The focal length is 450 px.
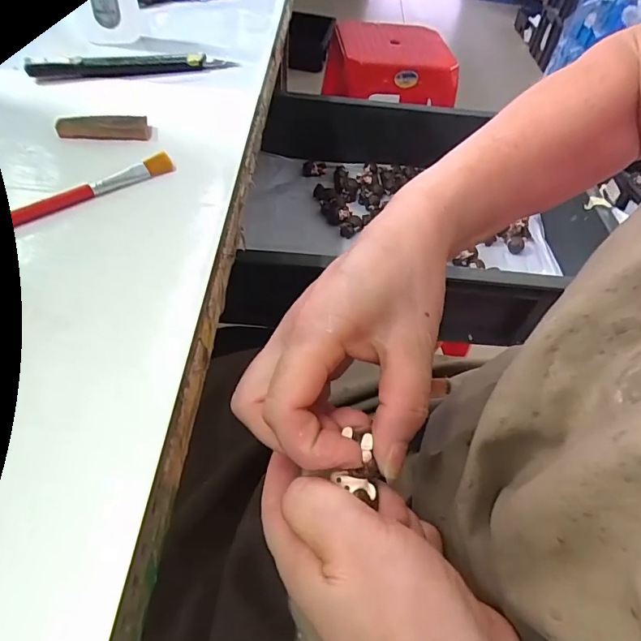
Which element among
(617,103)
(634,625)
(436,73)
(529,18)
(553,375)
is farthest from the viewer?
(529,18)

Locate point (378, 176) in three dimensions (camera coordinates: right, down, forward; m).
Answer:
(0.098, -0.243, 0.769)

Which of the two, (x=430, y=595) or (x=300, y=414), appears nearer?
(x=430, y=595)

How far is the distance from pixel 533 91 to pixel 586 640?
0.887 feet

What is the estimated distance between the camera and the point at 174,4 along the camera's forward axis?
0.43m

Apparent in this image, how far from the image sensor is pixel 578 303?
16.2cm

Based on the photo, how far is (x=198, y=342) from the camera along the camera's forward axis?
0.19 m

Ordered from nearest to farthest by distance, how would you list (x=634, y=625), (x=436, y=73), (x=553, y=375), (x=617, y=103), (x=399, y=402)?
(x=634, y=625)
(x=553, y=375)
(x=399, y=402)
(x=617, y=103)
(x=436, y=73)

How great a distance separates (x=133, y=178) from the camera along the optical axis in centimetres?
24.1

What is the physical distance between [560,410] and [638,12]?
1995 millimetres

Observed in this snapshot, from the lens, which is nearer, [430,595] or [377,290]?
[430,595]

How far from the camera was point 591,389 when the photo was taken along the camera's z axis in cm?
16.1

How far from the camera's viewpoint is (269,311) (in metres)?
0.54

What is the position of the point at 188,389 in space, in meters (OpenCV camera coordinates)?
(-0.051, 0.027, 0.177)

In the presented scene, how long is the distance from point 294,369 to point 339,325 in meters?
0.03

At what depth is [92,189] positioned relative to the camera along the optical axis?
230 mm

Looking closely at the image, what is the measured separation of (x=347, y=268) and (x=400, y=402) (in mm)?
61

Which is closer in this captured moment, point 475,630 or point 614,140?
point 475,630

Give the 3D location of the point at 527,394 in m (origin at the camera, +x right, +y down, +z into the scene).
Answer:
(0.077, 0.028, 0.169)

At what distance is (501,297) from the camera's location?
19.80 inches

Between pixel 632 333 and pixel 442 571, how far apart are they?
4.00 inches

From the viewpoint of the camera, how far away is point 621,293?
0.15 m

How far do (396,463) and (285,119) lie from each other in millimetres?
686
